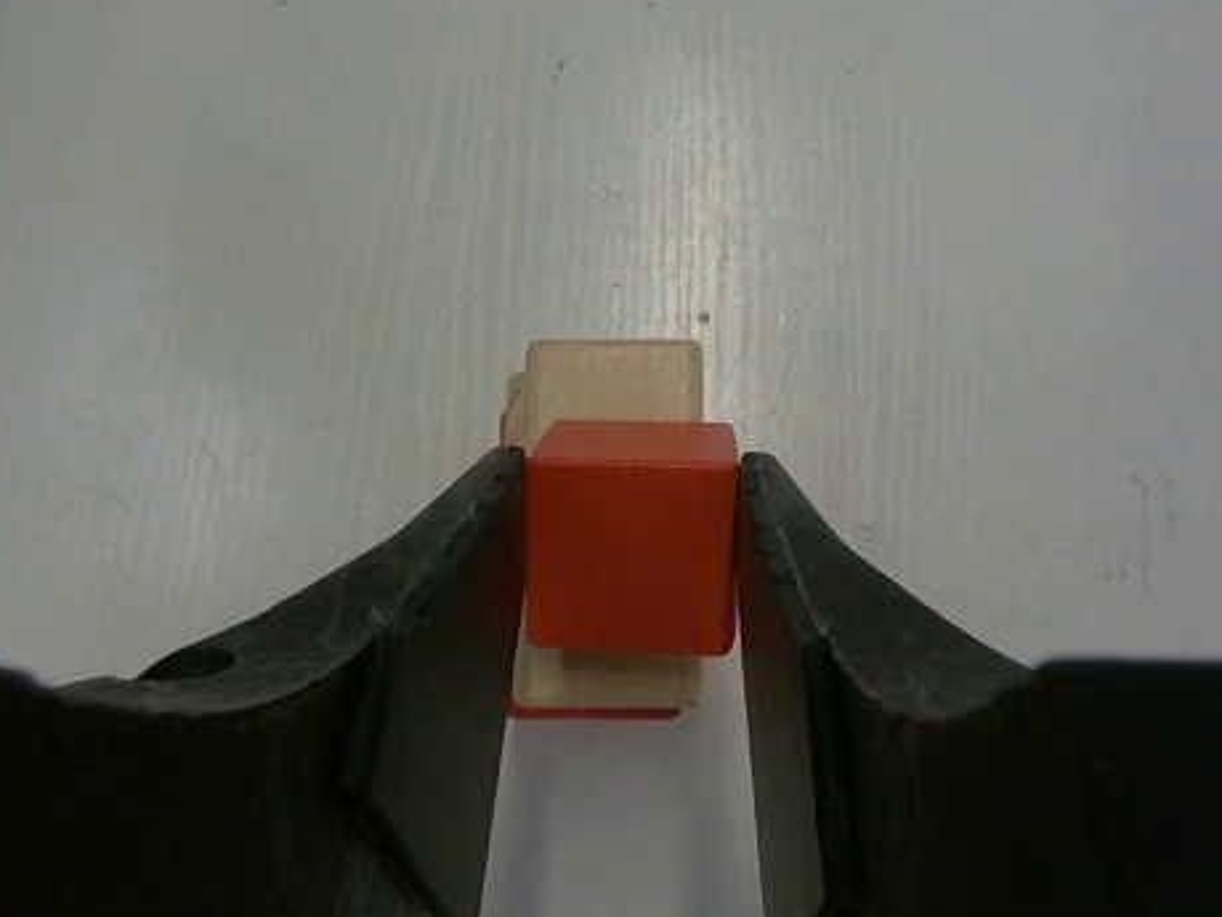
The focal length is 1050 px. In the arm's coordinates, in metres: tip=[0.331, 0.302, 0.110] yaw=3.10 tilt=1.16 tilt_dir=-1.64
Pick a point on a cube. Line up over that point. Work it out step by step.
Cube: pixel (633, 498)
Where the gripper would land: (630, 477)
Gap right in the picture ≈ 0.000 m
Gap up in the picture ≈ -0.003 m
Picture right, in the arm's axes = (cos(yaw), sin(yaw)) = (cos(3.10), sin(3.10)) = (-0.999, 0.042)
Picture up, in the arm's axes = (-sin(yaw), cos(yaw)) = (-0.042, -0.999)
Move = gap right × picture right + gap up × picture up = 0.000 × (-0.999, 0.042) + (-0.003) × (-0.042, -0.999) = (0.000, 0.003) m
New position = tip + move = (0.331, 0.302) + (0.000, 0.003) = (0.331, 0.305) m
Length of the move = √(0.000² + 0.003²) = 0.003 m
Already lined up (within 0.02 m)? 0.003 < 0.02, so yes
